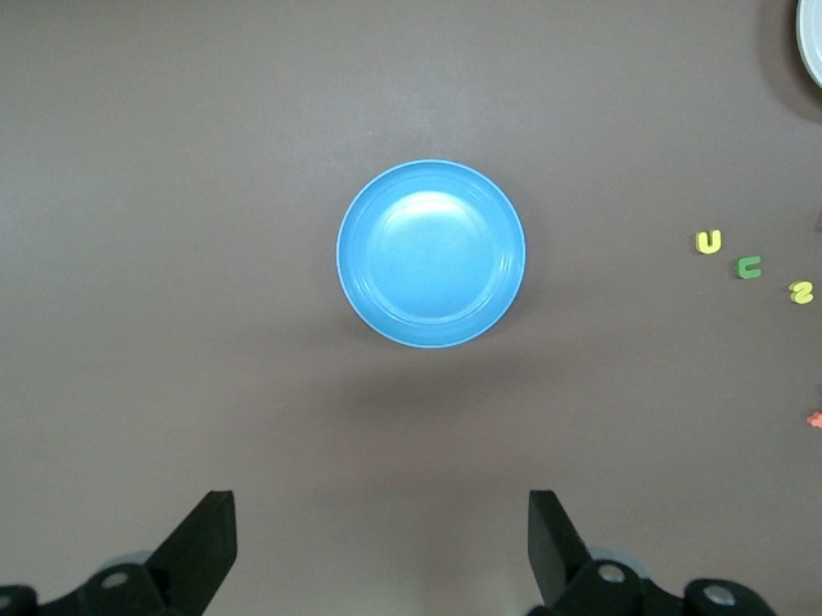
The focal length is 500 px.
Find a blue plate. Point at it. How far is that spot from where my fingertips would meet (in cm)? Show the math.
Where the fingertips would meet: at (383, 501), depth ≈ 16.4 cm
Blue plate: at (432, 240), depth ≈ 53.6 cm
Ahead = object depth - fingertip depth = 53.6 - 16.4 = 37.2 cm
Right of the fingertips ≈ 2.9 cm
Down from the fingertips ≈ -14.1 cm
Distance = √(ahead² + right² + down²) = √(37.2² + 2.9² + (-14.1)²) = 39.9 cm
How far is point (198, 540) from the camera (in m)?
0.12
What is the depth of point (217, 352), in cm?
56.9
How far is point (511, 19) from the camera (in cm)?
49.4
